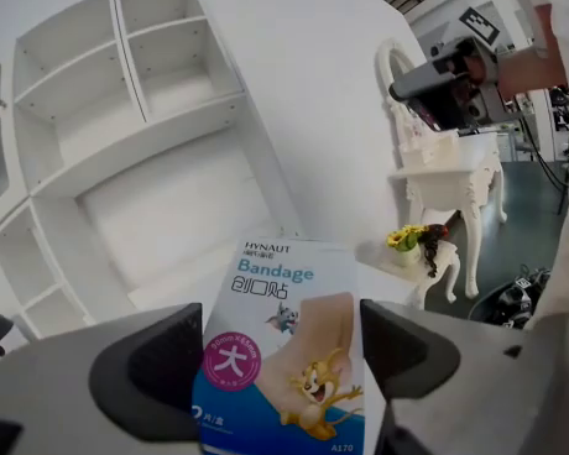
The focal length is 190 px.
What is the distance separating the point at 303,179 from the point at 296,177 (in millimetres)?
38

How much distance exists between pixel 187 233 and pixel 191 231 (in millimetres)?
16

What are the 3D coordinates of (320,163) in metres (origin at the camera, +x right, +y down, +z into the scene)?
(0.176, -0.304, 0.853)

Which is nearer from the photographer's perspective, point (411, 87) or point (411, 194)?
point (411, 87)

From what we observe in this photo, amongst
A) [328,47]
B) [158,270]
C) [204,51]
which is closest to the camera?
[204,51]

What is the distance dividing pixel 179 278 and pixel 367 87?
4.588 feet

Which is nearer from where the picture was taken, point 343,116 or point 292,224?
point 292,224

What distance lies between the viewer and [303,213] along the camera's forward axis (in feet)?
2.83

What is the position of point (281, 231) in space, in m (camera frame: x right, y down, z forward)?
(-0.013, 0.019, 0.790)

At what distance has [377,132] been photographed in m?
0.96

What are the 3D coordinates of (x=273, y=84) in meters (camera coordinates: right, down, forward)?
(-0.045, -0.648, 0.712)

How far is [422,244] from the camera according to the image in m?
0.77

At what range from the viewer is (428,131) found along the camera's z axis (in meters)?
0.84

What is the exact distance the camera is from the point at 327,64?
781 mm

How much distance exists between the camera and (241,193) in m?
0.75

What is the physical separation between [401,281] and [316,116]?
2.642 ft

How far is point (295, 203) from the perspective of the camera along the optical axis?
0.59 meters

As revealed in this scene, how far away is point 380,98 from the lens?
0.93 metres

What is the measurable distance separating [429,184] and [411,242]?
34.5cm

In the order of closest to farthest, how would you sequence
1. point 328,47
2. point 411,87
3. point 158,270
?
1. point 411,87
2. point 158,270
3. point 328,47

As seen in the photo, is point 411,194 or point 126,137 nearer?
point 126,137

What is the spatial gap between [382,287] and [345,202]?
2.192ft

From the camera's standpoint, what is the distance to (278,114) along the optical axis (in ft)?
2.45
